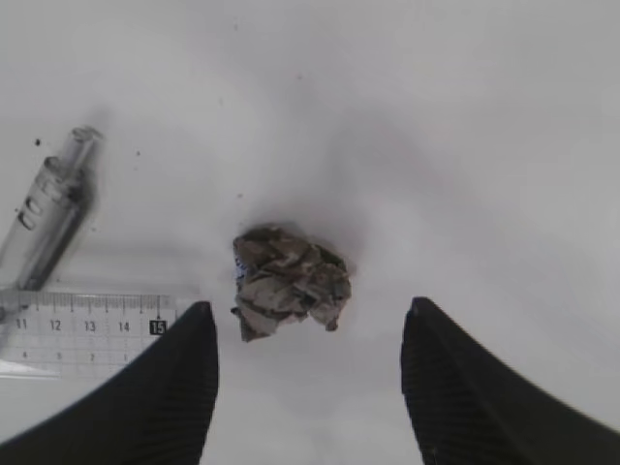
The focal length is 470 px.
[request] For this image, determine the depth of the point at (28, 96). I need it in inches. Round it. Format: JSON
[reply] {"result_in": 5}
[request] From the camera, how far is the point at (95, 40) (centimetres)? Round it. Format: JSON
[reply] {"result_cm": 13}
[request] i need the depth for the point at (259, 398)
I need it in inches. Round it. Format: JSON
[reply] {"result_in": 7}
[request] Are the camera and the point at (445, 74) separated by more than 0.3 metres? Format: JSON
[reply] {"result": false}
